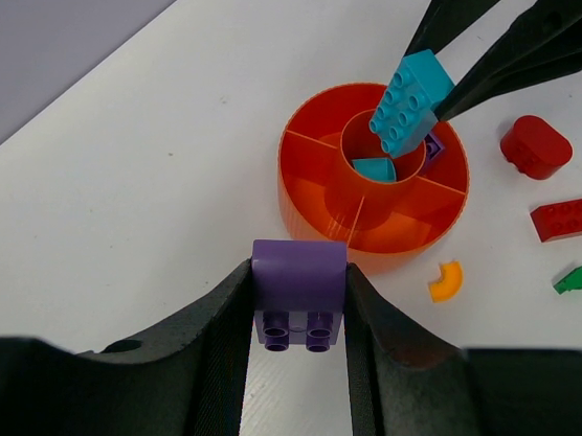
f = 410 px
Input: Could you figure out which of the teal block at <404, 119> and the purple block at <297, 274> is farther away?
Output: The more distant is the teal block.
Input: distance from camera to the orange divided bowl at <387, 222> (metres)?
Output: Its depth is about 0.372 metres.
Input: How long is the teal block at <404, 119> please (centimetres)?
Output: Around 6.2 centimetres long.
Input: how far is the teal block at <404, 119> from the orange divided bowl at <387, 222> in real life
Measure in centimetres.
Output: Roughly 14.7 centimetres in a straight line.
